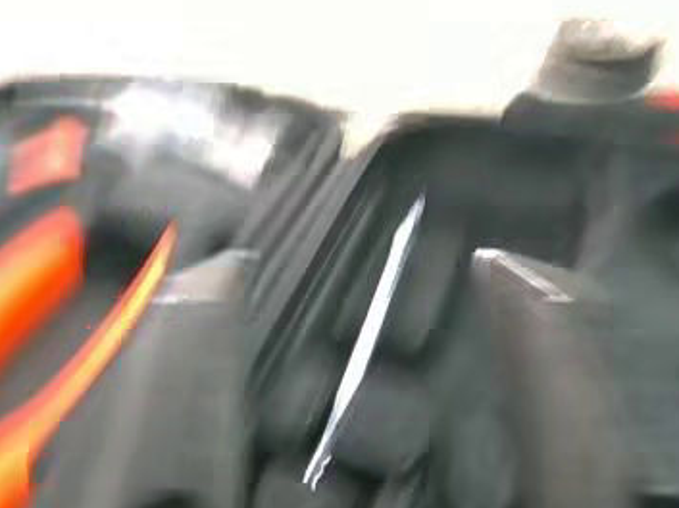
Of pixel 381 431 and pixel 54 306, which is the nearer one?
pixel 381 431

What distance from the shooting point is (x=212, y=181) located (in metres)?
0.21

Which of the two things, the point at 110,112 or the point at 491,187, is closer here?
the point at 491,187

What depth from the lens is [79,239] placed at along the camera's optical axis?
7.68 inches

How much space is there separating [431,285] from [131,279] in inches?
2.92

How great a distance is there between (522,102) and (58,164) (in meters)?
0.14

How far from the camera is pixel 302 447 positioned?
14.6cm

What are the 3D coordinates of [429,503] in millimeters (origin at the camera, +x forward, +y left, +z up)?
(137, -16, -44)

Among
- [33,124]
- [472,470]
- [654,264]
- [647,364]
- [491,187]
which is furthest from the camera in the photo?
[33,124]

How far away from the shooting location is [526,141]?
0.753ft

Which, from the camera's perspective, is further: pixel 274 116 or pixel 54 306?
pixel 274 116

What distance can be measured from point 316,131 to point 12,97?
0.379 ft

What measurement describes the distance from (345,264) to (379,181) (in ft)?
0.12

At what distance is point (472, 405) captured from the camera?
150 millimetres

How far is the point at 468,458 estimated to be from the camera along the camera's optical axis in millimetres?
141

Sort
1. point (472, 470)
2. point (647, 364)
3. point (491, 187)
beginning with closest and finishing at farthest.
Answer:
1. point (647, 364)
2. point (472, 470)
3. point (491, 187)

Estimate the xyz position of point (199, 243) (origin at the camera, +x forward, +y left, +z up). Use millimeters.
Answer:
(188, 35, 3)

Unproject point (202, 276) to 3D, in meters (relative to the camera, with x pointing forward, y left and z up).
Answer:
(0.112, 0.020, -0.003)

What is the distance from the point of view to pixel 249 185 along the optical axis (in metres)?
0.21

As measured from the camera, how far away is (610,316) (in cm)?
8.6

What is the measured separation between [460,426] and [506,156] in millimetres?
105

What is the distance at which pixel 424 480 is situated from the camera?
14.0 cm

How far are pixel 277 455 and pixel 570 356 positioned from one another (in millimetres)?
81
